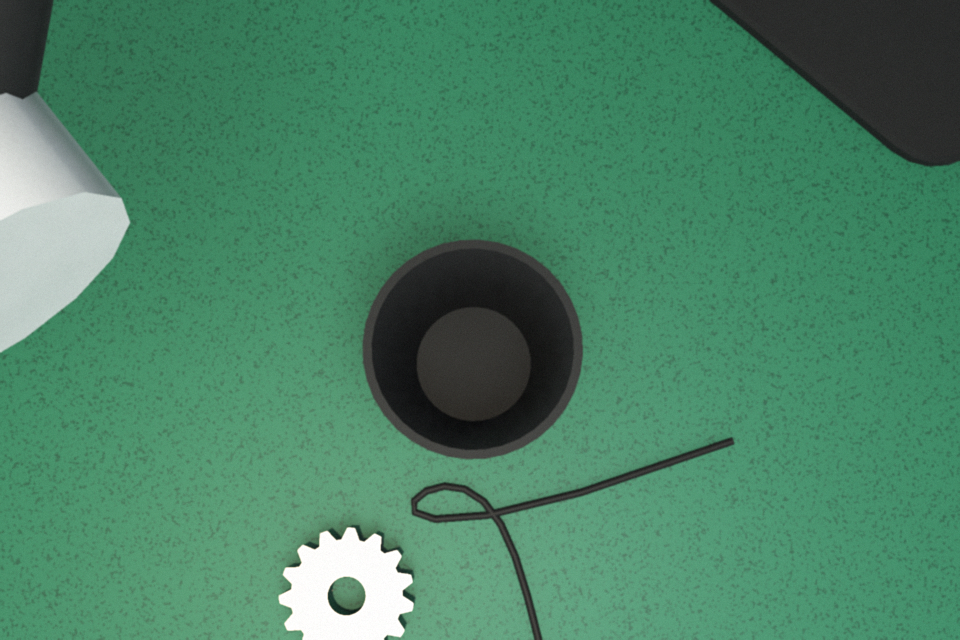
> camera to pixel (452,439) longer than camera to the cup near (472,349)? (Y/N)
N
> depth of the gear near (360,565)
[centimeters]
41.3
> Pixel (896,8): more than 30 centimetres from the lens or not? (Y/N)
Y
> Which is farther from the spot the photo was taken from, pixel (556,387) or pixel (547,260)?
pixel (547,260)
